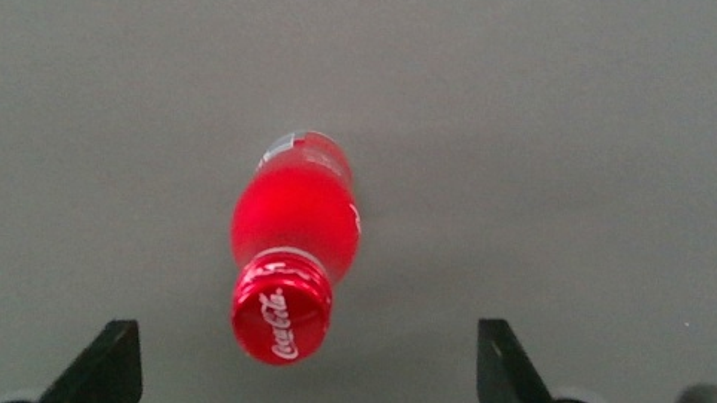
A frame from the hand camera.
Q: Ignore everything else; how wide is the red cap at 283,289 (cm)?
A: 2.5
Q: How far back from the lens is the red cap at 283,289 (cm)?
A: 14.4
